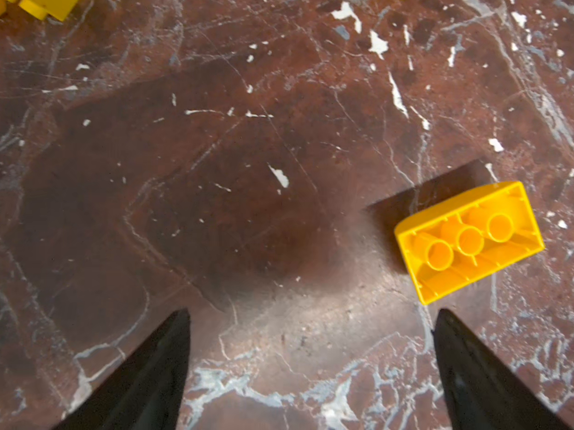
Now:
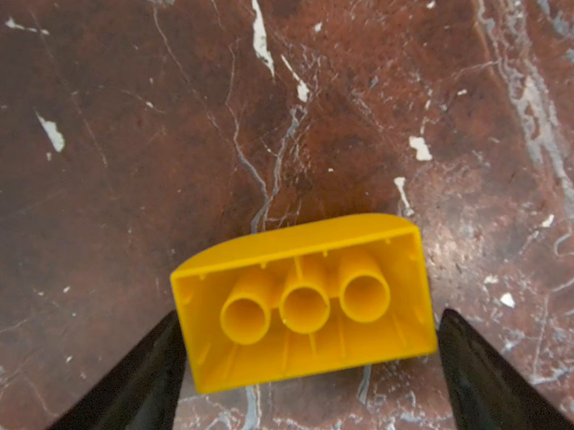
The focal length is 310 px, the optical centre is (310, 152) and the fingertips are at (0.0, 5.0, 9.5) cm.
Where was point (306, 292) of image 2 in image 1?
[468, 232]
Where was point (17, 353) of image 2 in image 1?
[268, 333]
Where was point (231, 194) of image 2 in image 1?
[394, 193]
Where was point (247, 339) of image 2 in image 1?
[442, 267]
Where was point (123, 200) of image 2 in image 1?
[329, 210]
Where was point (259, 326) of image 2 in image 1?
[447, 257]
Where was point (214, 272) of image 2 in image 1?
[420, 229]
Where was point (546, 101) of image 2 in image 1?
[555, 106]
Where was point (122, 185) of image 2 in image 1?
[328, 200]
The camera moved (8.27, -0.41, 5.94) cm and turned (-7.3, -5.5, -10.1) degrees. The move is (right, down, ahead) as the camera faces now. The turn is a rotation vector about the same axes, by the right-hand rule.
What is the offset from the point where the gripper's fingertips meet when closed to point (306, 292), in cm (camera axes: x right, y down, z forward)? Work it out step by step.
In image 1: (468, 232)
Lens distortion: small
Corrected for the turn = (468, 232) rotated by (7.3, 5.5, 10.1) degrees = (488, 224)
Parallax in x = 488 - 306 = 182 px
Pixels from centre = 488 - 310 = 178 px
Depth = (focal length × move right - pixels from centre × move ahead) / parallax = (310 × 8.27 - 178 × 5.94) / 182 = (2563.7 - 1057.32) / 182 = 1506.38 / 182 = 8.3 cm
Right of the camera ≈ -0.1 cm
Down from the camera ≈ 3.5 cm
From the fingertips = (right, down, depth) - fingertips = (-0.1, 3.5, 8.3) - (0.0, 5.0, 9.5) = (-0.1, -1.5, -1.2) cm
Would closing now pinch that exact spot? no
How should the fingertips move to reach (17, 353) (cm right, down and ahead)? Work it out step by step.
In image 1: (268, 333)
Lens distortion: small
Corrected for the turn = (268, 333) rotated by (7.3, 5.5, 10.1) degrees = (274, 275)
Parallax in x = 274 - 17 = 257 px
Pixels from centre = 274 - 310 = -36 px
Depth = (focal length × move right - pixels from centre × move ahead) / parallax = (310 × 8.27 - (-36) × 5.94) / 257 = (2563.7 - (-213.84)) / 257 = 2777.54 / 257 = 10.8 cm
Right of the camera ≈ -10.3 cm
Down from the camera ≈ 6.6 cm
From the fingertips = (right, down, depth) - fingertips = (-10.3, 6.6, 10.8) - (0.0, 5.0, 9.5) = (-10.3, 1.6, 1.3) cm
Would closing now pinch that exact spot? no
